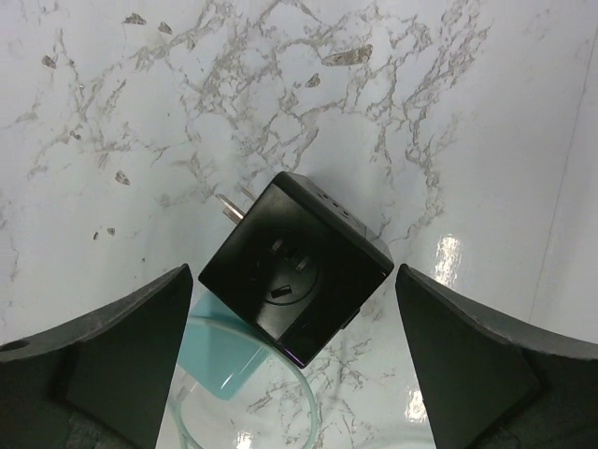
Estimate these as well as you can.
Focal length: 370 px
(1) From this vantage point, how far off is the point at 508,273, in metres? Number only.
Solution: 0.18
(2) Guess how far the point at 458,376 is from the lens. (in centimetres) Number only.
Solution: 9
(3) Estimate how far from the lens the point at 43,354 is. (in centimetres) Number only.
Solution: 7
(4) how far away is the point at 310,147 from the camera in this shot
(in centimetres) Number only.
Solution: 20
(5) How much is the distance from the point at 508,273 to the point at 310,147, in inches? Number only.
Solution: 5
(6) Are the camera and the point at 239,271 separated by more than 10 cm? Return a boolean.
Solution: true
